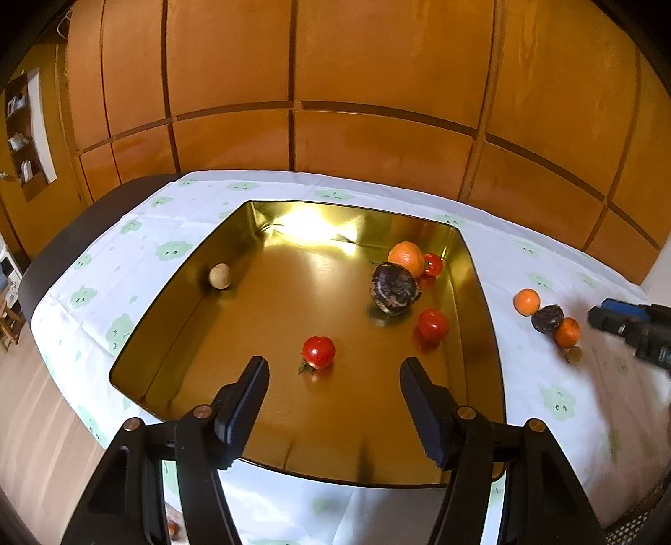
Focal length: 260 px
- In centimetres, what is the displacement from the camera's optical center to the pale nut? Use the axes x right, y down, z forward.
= [-11.9, -1.7, 25.1]
